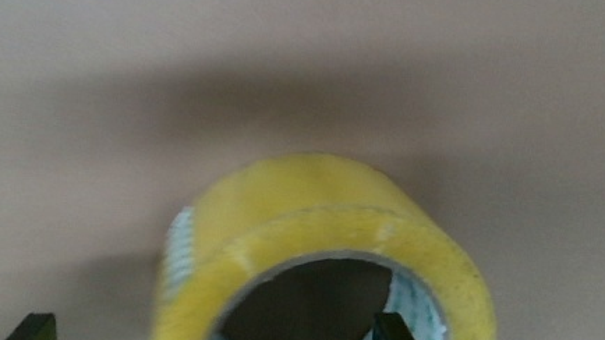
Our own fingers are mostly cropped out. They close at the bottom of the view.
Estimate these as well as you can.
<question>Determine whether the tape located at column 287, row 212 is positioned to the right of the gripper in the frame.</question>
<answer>Yes.</answer>
